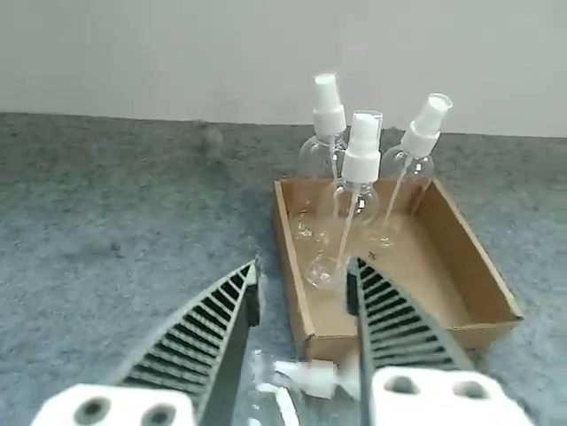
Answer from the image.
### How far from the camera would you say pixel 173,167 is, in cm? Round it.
40

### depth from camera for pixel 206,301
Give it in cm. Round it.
11

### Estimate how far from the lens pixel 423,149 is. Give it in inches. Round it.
11

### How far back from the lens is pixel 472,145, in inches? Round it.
19

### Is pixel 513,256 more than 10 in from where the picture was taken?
yes

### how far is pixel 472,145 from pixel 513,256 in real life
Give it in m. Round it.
0.17

